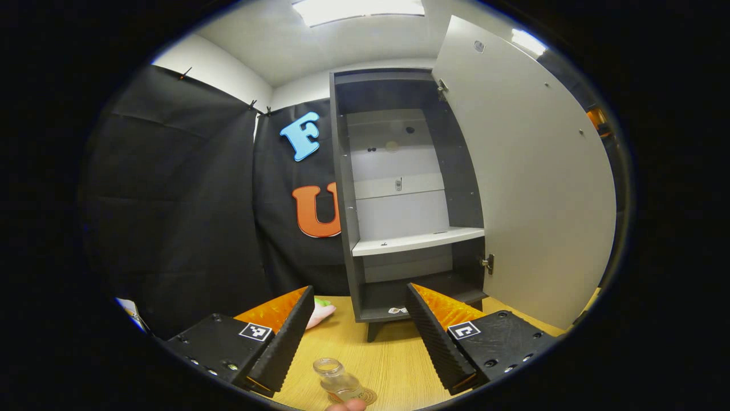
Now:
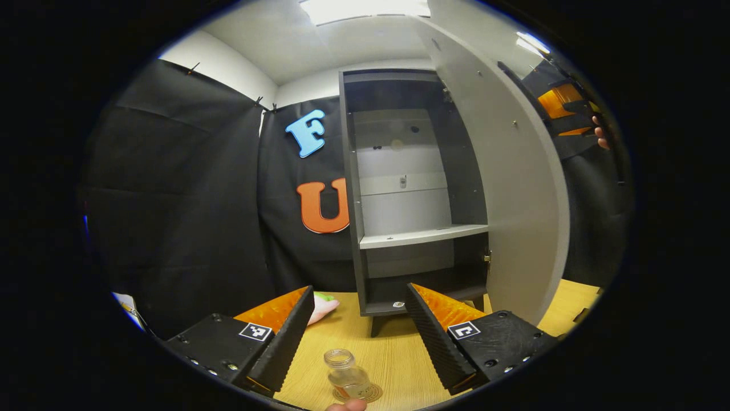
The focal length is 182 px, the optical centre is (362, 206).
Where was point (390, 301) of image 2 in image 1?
[386, 307]
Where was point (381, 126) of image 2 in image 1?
[375, 128]
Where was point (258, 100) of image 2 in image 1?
[252, 104]
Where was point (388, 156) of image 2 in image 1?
[382, 158]
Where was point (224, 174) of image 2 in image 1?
[219, 179]
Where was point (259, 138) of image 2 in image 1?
[254, 142]
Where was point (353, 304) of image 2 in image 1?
[349, 309]
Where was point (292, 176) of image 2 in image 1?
[288, 180]
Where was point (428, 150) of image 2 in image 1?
[424, 151]
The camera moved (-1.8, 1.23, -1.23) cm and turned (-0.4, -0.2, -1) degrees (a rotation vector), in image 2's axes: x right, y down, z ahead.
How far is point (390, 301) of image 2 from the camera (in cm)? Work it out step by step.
Match in image 1: (386, 307)
Lens distortion: too large to triangulate
Estimated depth ≈ 45.4 cm
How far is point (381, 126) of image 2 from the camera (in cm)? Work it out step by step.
Match in image 1: (375, 128)
Lens distortion: too large to triangulate
Estimated depth ≈ 71.9 cm
